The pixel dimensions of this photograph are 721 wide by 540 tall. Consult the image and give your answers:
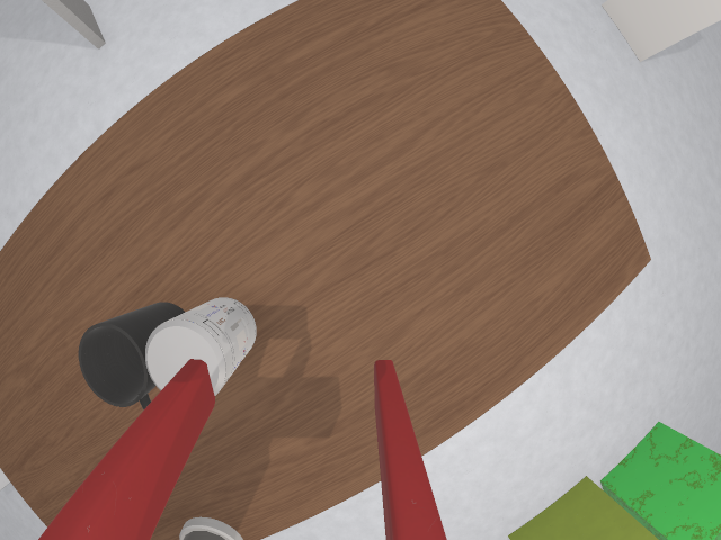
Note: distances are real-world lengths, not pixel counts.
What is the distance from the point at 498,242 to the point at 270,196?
0.244 meters

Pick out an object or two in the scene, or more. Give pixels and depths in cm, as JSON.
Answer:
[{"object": "mug", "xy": [118, 357], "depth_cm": 28.5}, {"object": "can", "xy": [202, 339], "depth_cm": 22.7}]

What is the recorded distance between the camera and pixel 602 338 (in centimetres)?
118.0

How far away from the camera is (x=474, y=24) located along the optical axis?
34.8 centimetres

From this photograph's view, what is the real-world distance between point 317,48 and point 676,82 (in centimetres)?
203.3

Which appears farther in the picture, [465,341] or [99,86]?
[99,86]

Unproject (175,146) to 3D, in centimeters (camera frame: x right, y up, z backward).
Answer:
(-19.8, 13.2, -33.0)

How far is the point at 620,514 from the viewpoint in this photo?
3.042 feet

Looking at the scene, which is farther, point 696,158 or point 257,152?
point 696,158

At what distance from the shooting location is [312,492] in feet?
1.209

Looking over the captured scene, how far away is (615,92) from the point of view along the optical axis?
1123 millimetres

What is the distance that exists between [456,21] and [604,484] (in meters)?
1.901

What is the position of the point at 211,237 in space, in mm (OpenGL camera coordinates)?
(-152, 33, -340)

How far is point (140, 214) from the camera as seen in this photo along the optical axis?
331 millimetres

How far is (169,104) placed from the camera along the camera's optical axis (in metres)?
0.325

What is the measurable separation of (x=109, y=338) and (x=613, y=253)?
0.580 meters

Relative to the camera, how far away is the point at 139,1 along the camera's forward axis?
3.052 feet
